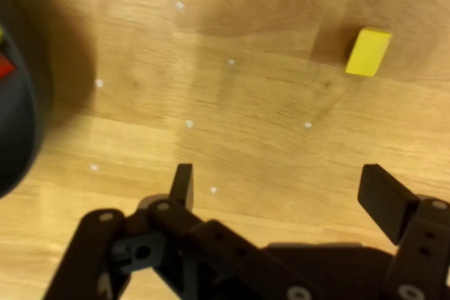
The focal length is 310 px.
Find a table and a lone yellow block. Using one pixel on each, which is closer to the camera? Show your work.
Table: pixel (256, 135), depth ~ 25.4 cm
Lone yellow block: pixel (368, 51), depth ~ 20.2 cm
Depths: 20.2 < 25.4
Closer to the camera: lone yellow block
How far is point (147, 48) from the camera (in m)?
0.22
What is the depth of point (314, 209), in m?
0.30
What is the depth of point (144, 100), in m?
0.24
